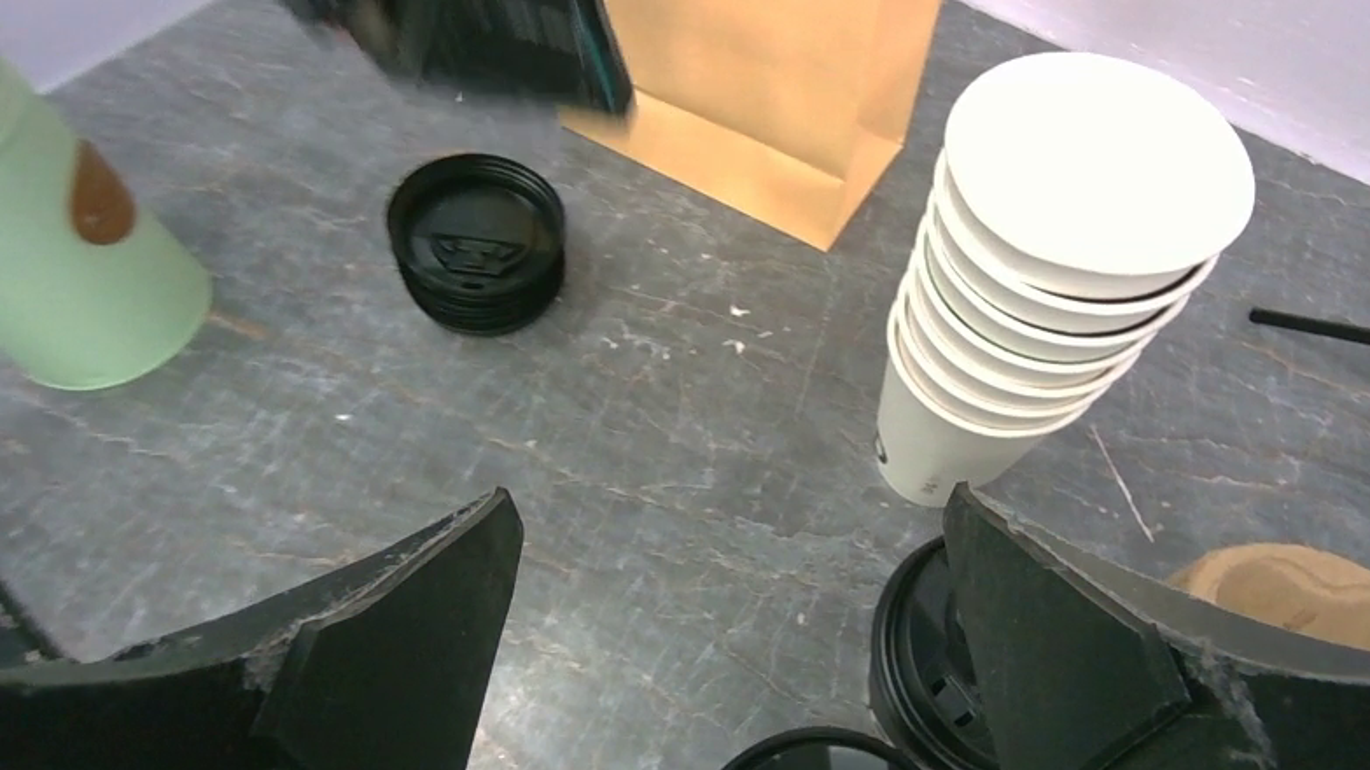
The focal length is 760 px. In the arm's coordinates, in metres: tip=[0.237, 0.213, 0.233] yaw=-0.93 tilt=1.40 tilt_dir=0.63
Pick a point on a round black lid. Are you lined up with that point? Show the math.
Round black lid: at (476, 217)
Where the gripper would land if lowered straight down: (723, 702)
Gap right in the image: about -0.138 m
Gap up in the image: about 0.246 m
Image right, in the arm's axes = (cos(yaw), sin(yaw)) = (cos(-0.93), sin(-0.93)) = (0.598, -0.802)
Image up, in the arm's axes = (-sin(yaw), cos(yaw)) = (0.802, 0.598)
Move = gap right * image right + gap up * image up = -0.138 * (0.598, -0.802) + 0.246 * (0.802, 0.598) = (0.115, 0.258) m
New position = tip + move = (0.237, 0.213) + (0.115, 0.258) = (0.352, 0.471) m
Distance to move = sqrt(0.115^2 + 0.258^2) = 0.282 m
Lined up (within 0.02 m)? 0.282 >= 0.02, so no
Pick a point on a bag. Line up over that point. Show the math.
Bag: at (775, 79)
Where the gripper would land if lowered straight down: (723, 702)
Gap right in the image: about 0.026 m
Gap up in the image: about 0.291 m
Image right, in the arm's axes = (cos(yaw), sin(yaw)) = (cos(-0.93), sin(-0.93)) = (0.598, -0.802)
Image up, in the arm's axes = (-sin(yaw), cos(yaw)) = (0.802, 0.598)
Move = gap right * image right + gap up * image up = 0.026 * (0.598, -0.802) + 0.291 * (0.802, 0.598) = (0.249, 0.153) m
New position = tip + move = (0.237, 0.213) + (0.249, 0.153) = (0.486, 0.366) m
Distance to move = sqrt(0.249^2 + 0.153^2) = 0.292 m
Lined up before moving (within 0.02 m)? 0.292 >= 0.02, so no
